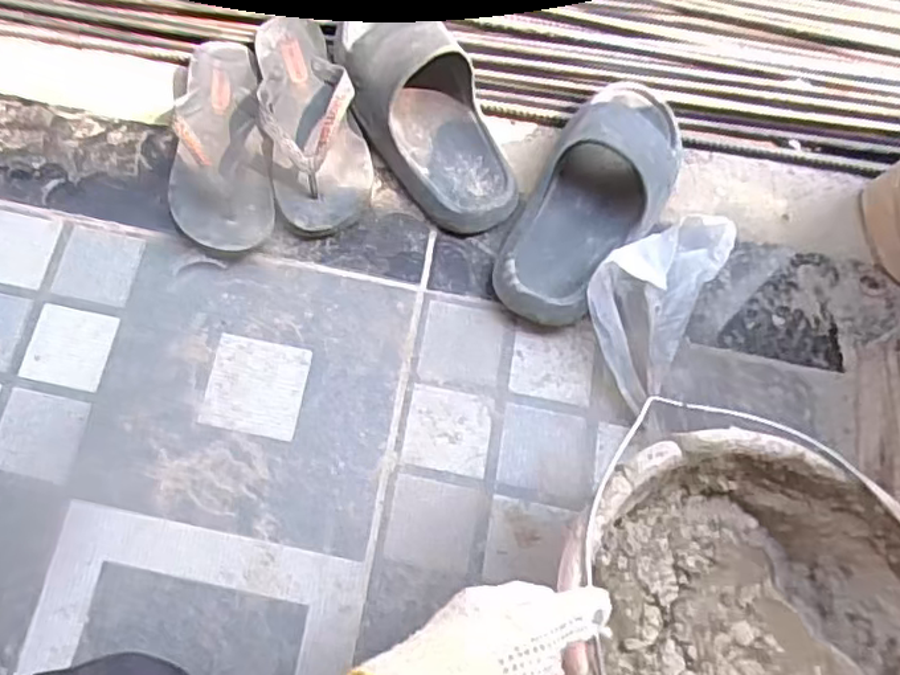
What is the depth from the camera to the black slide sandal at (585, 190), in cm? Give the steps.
Edges: (651, 90), (529, 321)
Physical size parallel to the image plane ≈ 23.9 cm
Size in the image = √((651 - 529)² + (321 - 90)²) = 261 px
Focal length ≈ 760 px
Depth = focal length × physical size / size in the image = 760 × 23.9 / 261 = 69.6 cm
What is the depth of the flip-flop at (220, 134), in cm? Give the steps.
Edges: (202, 43), (228, 253)
Physical size parallel to the image plane ≈ 20.3 cm
Size in the image = √((228 - 202)² + (253 - 43)²) = 212 px
Depth = focal length × physical size / size in the image = 760 × 20.3 / 212 = 72.8 cm
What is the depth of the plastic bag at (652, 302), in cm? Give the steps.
Edges: (728, 218), (631, 411)
Physical size parallel to the image plane ≈ 19.1 cm
Size in the image = √((728 - 631)² + (411 - 218)²) = 216 px
Depth = focal length × physical size / size in the image = 760 × 19.1 / 216 = 67.2 cm
